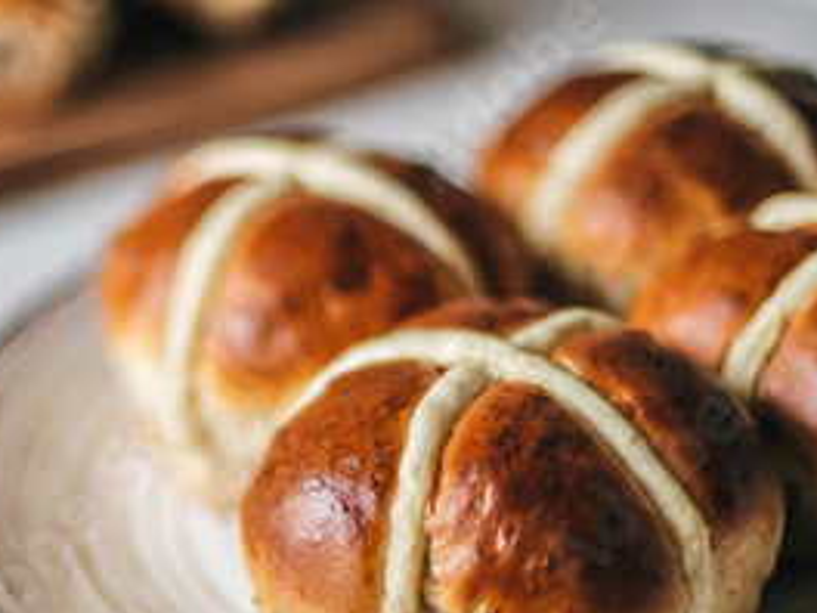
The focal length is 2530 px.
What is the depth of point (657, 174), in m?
0.459
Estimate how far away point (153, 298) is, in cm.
46.2
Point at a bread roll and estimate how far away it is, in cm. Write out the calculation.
Pixel: (509, 530)
Endpoints: (249, 561), (781, 499)
Size in pixels = sqrt((781 - 249)^2 + (561 - 499)^2) = 536 px
Actual size: about 8.3 cm
Depth = focal length * actual size / size in pixels = 2530 * 8.3 / 536 = 39.2 cm
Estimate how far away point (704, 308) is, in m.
0.420
